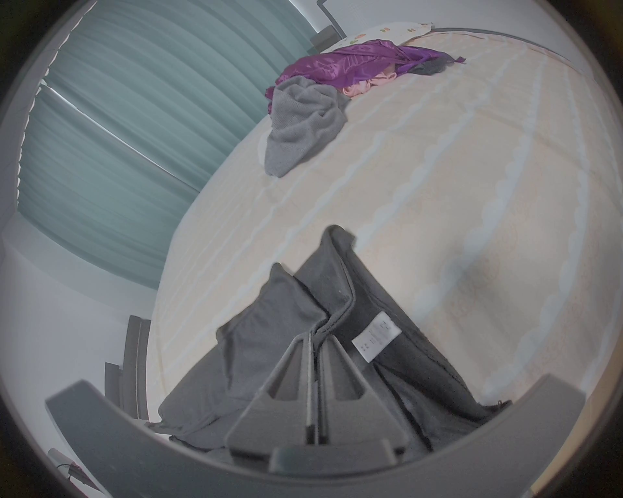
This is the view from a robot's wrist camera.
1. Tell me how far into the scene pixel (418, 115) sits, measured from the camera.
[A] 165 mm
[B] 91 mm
A
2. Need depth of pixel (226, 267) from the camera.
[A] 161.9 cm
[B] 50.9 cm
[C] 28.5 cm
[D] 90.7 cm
C
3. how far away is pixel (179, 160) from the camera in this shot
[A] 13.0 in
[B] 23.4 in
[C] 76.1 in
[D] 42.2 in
D
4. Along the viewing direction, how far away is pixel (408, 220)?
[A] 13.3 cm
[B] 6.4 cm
A
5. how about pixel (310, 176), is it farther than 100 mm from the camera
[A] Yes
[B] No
A
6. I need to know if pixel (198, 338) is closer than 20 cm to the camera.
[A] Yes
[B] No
B
